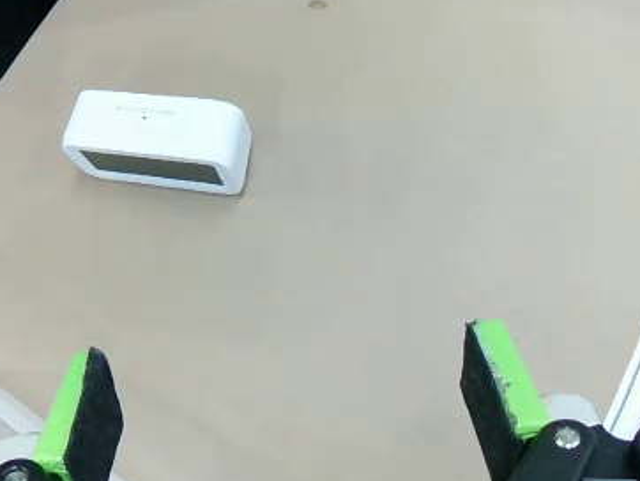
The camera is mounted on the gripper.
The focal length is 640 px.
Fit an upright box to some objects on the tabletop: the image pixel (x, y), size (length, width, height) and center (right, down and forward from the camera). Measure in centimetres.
1. white rectangular device: [144, 138]; [13.4, 5.5, 7.1]; [-11.7, -6.9, 47.2] cm

